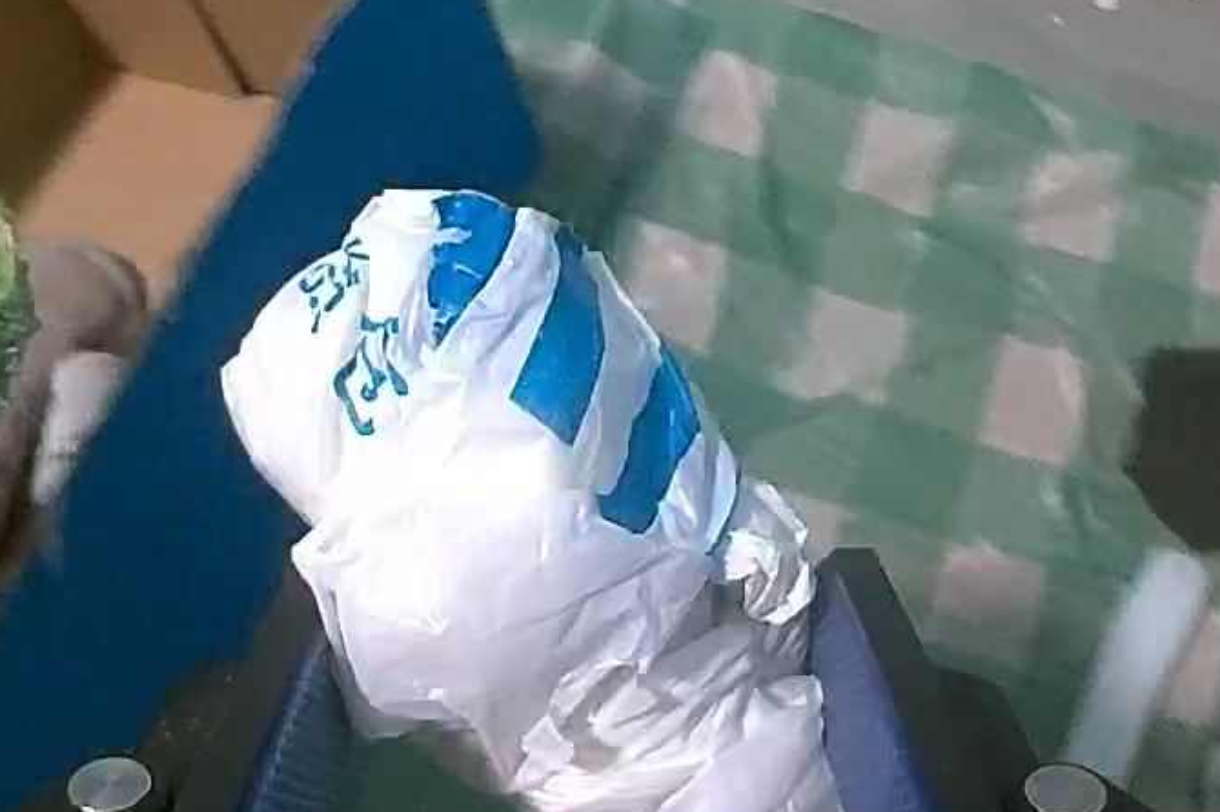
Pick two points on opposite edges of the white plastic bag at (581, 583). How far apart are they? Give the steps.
Physical span ≈ 4.1 cm
Edges: (383, 732), (737, 466)
Apparent span = √((737 − 383)² + (732 − 466)²) = 443 px
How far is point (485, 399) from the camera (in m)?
0.095
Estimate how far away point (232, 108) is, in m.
0.401
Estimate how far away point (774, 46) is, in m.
0.360
